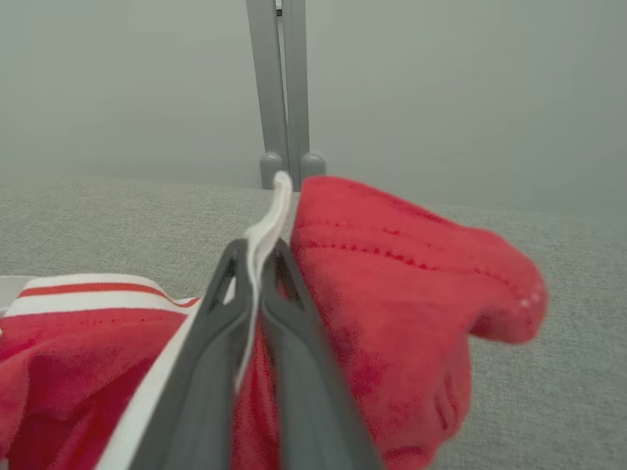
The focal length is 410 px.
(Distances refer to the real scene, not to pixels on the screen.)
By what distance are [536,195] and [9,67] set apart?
2.811ft

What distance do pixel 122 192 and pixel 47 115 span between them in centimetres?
47.9

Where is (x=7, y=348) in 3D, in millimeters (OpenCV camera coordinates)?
(-88, 34, 106)

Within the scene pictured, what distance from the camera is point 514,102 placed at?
21.37 inches

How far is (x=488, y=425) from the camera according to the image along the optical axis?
184 millimetres

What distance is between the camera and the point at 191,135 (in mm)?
645

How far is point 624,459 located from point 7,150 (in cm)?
95.4

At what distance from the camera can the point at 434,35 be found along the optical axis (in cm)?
50.7

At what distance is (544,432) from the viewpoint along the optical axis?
18.3cm

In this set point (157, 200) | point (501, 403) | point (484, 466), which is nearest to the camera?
point (484, 466)

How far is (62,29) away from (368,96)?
0.475 meters

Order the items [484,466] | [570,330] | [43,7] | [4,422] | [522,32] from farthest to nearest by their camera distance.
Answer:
[43,7]
[522,32]
[570,330]
[484,466]
[4,422]

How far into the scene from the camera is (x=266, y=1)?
0.507 m

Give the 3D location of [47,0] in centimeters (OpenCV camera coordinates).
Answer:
(-39.6, -35.4, 53.5)

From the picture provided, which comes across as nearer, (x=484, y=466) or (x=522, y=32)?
(x=484, y=466)

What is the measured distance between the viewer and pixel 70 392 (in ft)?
0.363

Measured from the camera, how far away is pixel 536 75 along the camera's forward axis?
52.0cm

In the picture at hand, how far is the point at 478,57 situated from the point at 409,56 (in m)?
0.078

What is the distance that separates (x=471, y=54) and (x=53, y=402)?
1.808 ft

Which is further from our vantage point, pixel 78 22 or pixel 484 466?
pixel 78 22

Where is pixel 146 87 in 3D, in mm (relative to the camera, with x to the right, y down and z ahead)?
(-262, -234, 604)

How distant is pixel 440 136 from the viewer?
0.585 metres
